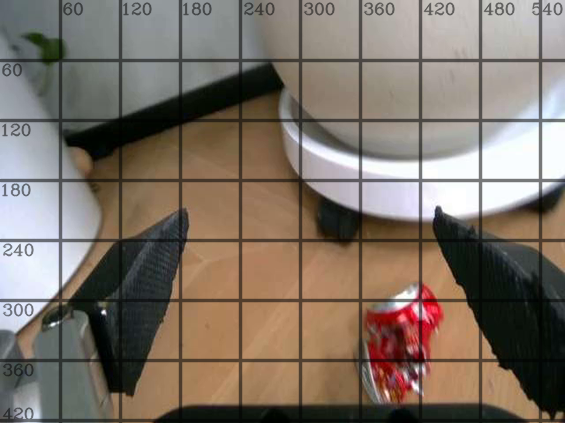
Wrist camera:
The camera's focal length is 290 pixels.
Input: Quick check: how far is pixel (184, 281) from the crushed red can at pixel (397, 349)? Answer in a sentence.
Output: I get 30.6 cm.
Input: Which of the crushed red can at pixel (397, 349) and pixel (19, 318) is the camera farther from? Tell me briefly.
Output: Probably pixel (19, 318).
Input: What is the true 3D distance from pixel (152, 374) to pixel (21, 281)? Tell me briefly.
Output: Around 27.2 cm, point to point.
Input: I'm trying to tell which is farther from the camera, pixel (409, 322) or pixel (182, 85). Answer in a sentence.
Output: I'd go with pixel (182, 85).
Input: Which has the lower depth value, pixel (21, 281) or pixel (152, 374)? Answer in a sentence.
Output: It looks like pixel (152, 374) is nearer.
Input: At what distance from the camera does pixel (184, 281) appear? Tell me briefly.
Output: Approximately 43.2 cm.
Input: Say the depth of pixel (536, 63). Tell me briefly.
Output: Around 23.7 cm.
